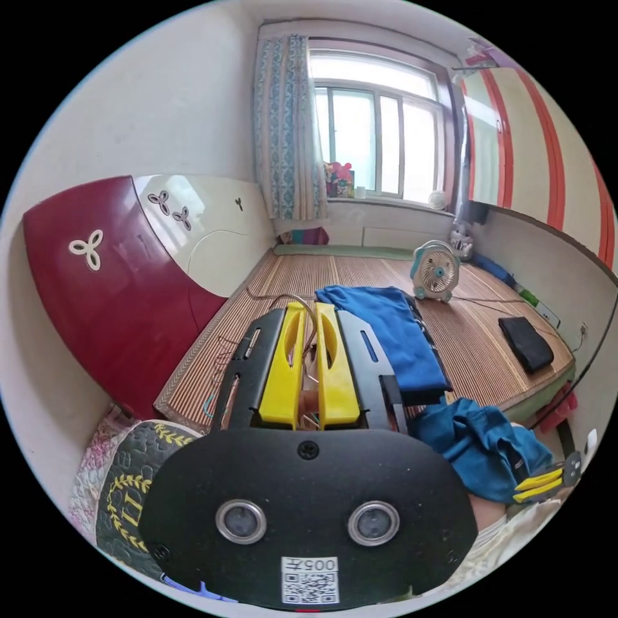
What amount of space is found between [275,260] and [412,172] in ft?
7.148

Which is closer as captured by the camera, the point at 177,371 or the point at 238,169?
the point at 177,371

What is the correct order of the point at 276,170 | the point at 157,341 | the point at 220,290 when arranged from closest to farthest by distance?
the point at 157,341 < the point at 220,290 < the point at 276,170

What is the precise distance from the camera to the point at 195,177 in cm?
63.8

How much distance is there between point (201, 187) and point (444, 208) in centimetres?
257.2

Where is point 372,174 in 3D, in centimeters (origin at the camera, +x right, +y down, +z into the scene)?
(75.9, -171.5, 178.4)

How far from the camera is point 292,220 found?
74.52 inches

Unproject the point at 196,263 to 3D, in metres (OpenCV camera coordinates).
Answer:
(-0.475, -0.205, 0.651)

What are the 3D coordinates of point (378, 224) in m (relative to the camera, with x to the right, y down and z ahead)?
(0.779, -1.021, 1.884)

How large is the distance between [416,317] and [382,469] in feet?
1.950

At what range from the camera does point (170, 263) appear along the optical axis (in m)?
0.503

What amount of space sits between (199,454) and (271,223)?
2152mm

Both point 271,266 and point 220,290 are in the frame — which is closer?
point 220,290

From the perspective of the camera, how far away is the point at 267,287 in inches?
46.32

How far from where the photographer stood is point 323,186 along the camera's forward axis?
5.333 ft

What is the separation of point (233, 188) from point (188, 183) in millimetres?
521

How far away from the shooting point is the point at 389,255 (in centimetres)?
175.7

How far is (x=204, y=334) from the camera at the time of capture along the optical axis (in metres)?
0.634

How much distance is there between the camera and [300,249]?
1.863m

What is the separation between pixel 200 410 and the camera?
1.387 ft

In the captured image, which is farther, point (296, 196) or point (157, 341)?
point (296, 196)

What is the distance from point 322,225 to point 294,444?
2.146 m

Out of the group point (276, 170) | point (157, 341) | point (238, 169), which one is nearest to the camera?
point (157, 341)
